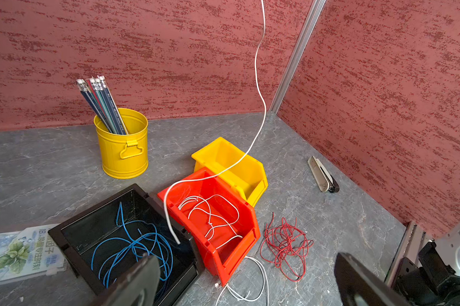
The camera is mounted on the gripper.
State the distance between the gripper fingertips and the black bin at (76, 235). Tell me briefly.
About 30.9cm.

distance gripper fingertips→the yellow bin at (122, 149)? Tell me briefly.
It measures 37.4cm.

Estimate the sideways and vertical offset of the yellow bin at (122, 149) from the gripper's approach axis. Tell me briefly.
Go 24.6cm left and 6.4cm down.

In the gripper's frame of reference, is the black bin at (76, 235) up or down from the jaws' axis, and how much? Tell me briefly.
Shift 12.9cm down.

